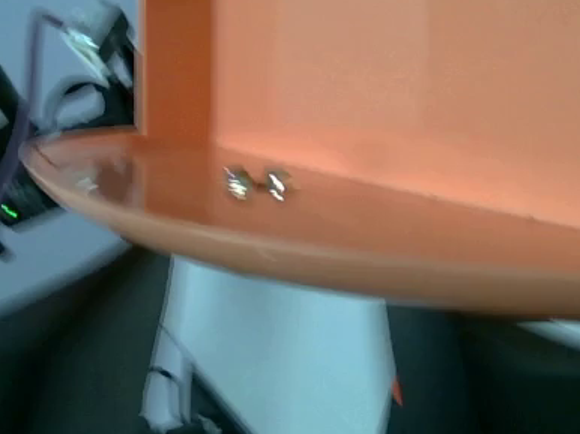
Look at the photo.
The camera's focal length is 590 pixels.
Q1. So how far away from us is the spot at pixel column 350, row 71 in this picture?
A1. 15.9 cm.

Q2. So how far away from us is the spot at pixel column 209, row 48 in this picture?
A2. 21.0 cm.

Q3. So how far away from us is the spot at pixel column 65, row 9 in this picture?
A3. 77.3 cm.

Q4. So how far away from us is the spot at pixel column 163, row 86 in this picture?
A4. 20.7 cm.

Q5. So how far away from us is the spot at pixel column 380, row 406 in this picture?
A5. 43.7 cm.

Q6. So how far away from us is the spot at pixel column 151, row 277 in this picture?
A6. 14.1 cm.

